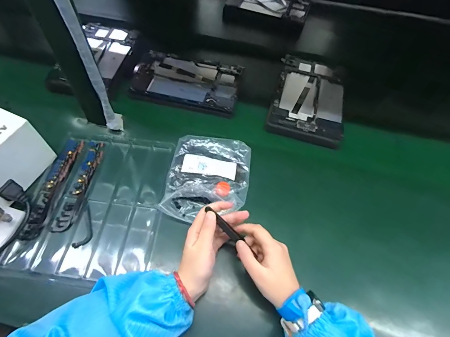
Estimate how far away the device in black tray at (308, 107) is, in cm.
57.9
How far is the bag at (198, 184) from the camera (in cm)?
46.2
